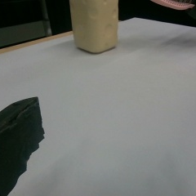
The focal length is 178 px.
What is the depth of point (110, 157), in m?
0.174
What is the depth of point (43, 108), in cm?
23.9
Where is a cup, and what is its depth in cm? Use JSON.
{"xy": [94, 24], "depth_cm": 35.6}
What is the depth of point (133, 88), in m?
0.278
